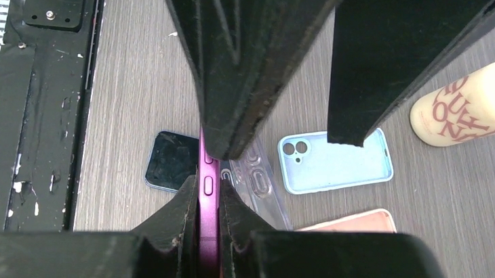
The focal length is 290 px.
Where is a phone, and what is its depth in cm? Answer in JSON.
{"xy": [173, 159], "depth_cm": 35.3}
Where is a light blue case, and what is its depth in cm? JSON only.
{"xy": [331, 166], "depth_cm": 38.4}
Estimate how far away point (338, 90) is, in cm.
12.9
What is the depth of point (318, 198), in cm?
37.5
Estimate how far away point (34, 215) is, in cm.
32.7
